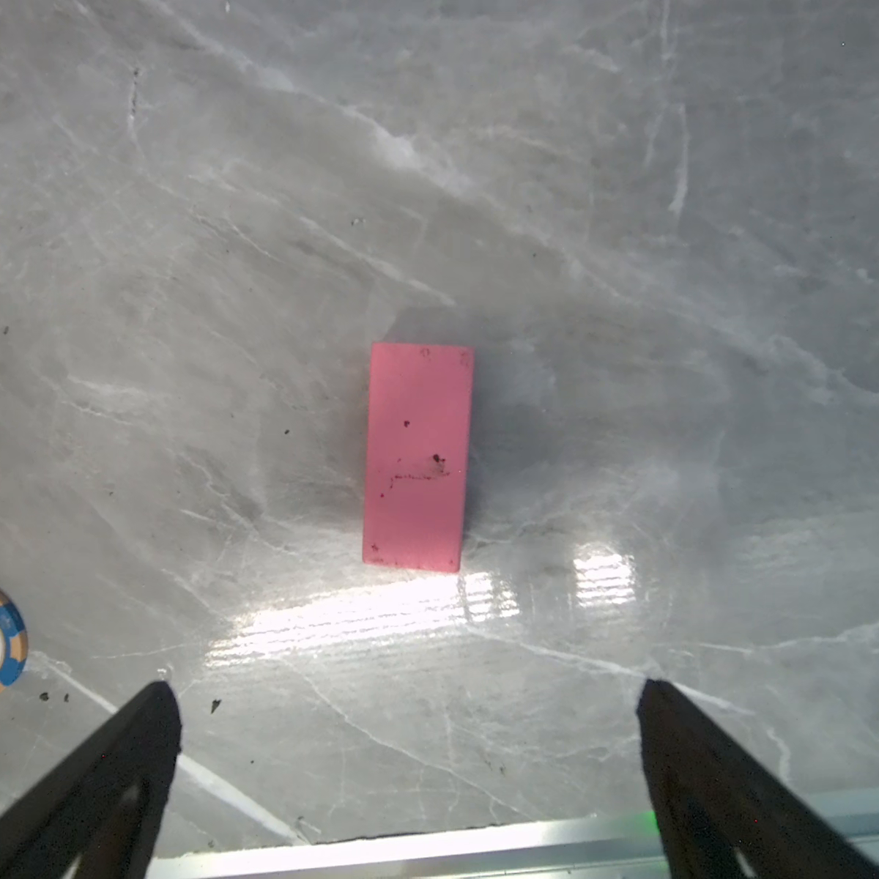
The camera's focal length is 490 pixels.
Input: What's the depth of the pink block in this frame?
Output: 138 mm
Input: What is the true length of the pink block, not its size in pixels?
Output: 59 mm
Input: Is the pink block's width under 14 mm?
Output: No
